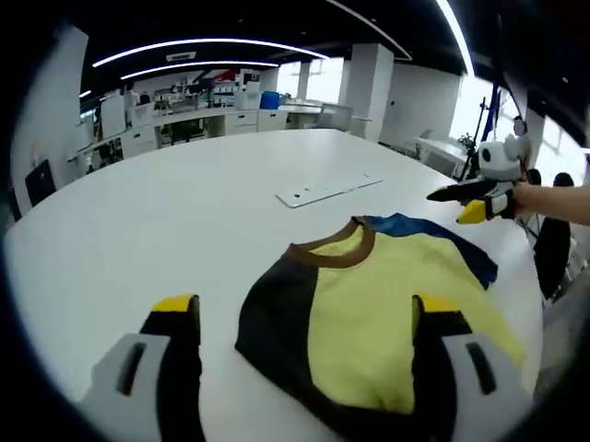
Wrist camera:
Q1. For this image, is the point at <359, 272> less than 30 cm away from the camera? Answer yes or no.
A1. Yes

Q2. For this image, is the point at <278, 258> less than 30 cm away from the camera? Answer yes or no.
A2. Yes

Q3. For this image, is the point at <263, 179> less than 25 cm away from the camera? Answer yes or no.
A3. No

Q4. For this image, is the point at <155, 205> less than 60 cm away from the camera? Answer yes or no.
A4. Yes

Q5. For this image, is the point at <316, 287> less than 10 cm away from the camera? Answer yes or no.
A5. No

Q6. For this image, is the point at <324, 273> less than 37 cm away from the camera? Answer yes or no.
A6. Yes

